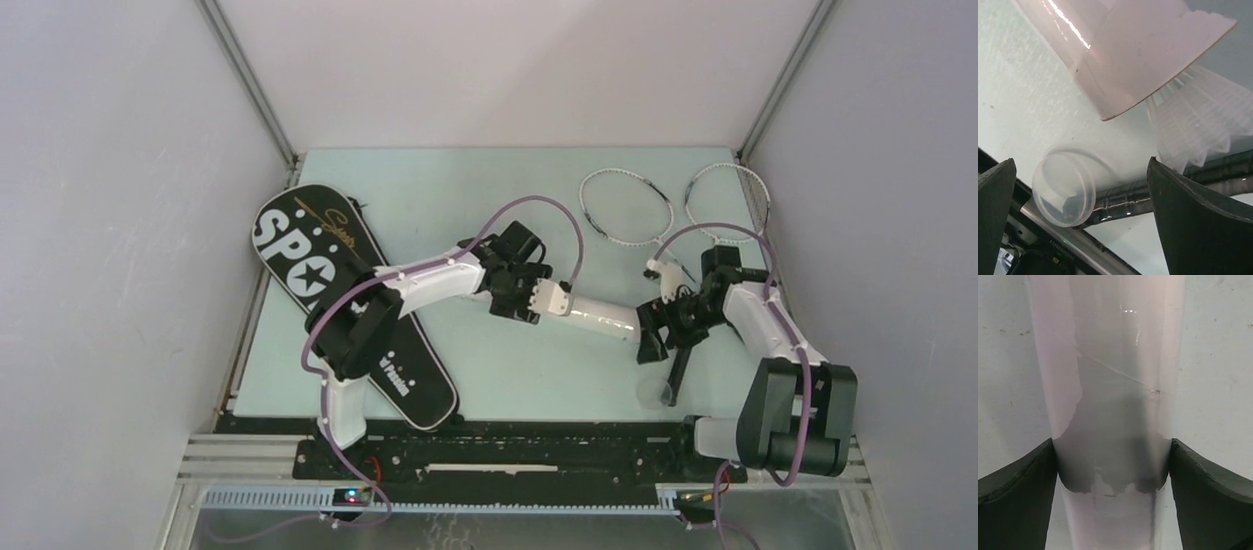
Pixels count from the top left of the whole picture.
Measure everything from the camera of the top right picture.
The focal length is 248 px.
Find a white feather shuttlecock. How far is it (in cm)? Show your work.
Location: (1205, 120)
Opposite edges: (1157, 146), (1242, 86)
Apparent size = √((1242 − 1157)² + (146 − 86)²) = 104 px
Physical size ≈ 6.5 cm
Distance from the camera = focal length × physical size ÷ apparent size = 248 × 6.5 ÷ 104 = 15.5 cm
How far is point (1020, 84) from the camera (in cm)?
20.2
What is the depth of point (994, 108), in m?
0.225
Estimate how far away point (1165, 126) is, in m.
0.173
